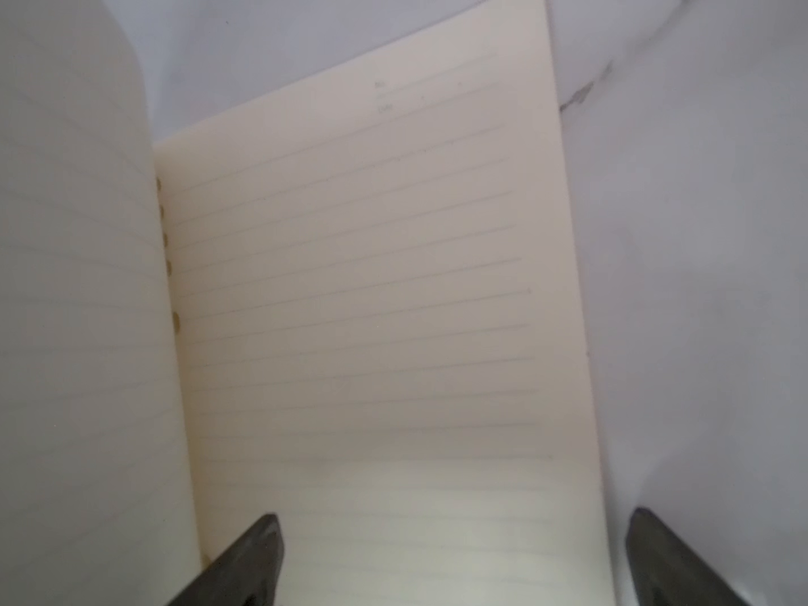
> Horizontal and vertical move so the jaws point at the notebook? Use cm. Digits only. Positive means right and down.
-7.0, -3.5
